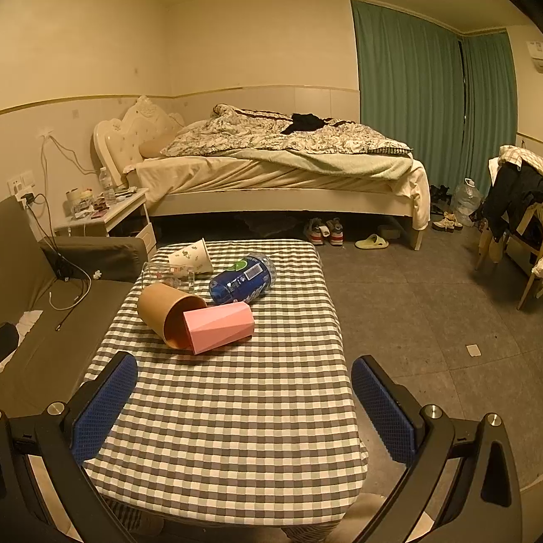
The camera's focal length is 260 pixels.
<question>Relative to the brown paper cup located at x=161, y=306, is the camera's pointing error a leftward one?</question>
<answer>no</answer>
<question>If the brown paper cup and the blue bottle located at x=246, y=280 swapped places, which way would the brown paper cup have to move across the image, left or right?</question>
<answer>right</answer>
